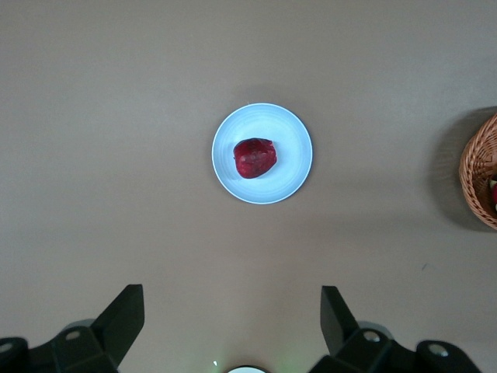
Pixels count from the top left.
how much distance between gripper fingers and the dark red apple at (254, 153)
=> Approximately 404 mm.
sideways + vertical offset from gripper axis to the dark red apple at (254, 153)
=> 16 mm to the right; 94 mm up.
